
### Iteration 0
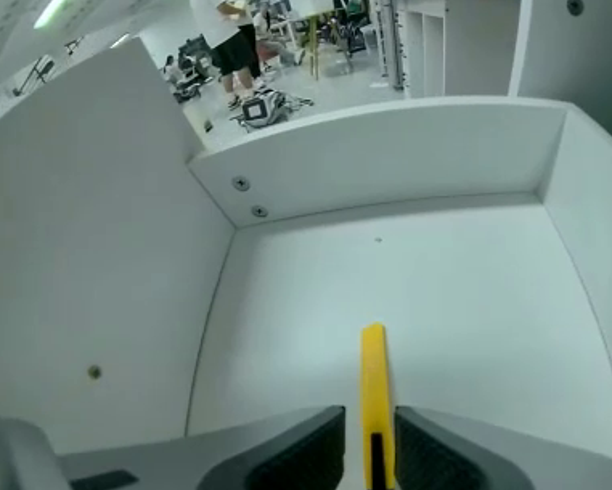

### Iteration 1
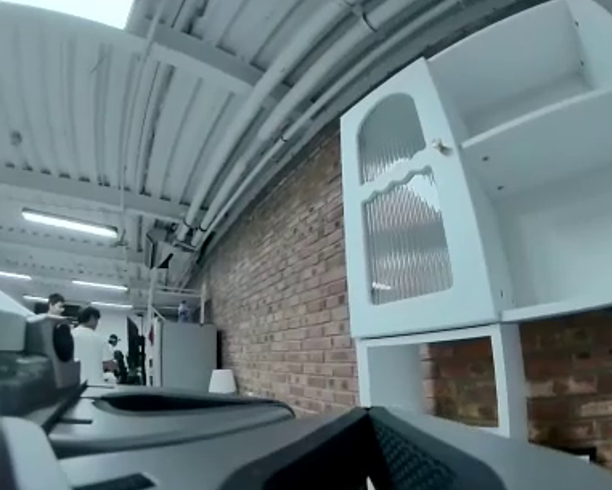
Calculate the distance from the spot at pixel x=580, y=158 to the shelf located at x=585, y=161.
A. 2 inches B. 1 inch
B.
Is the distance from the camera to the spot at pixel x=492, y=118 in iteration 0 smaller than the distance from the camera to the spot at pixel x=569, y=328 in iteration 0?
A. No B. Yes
A.
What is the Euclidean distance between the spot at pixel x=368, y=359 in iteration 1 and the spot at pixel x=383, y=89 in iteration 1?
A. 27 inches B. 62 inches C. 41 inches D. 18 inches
A.
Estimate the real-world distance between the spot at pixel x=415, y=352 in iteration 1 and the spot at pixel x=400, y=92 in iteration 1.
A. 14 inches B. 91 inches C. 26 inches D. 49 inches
C.
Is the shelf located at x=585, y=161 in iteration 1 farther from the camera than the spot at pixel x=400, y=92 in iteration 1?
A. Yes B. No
B.
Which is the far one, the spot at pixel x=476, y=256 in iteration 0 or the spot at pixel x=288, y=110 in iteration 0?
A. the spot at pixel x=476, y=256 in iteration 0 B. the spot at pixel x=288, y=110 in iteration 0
B.
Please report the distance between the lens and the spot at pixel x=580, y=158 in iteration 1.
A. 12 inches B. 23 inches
A.
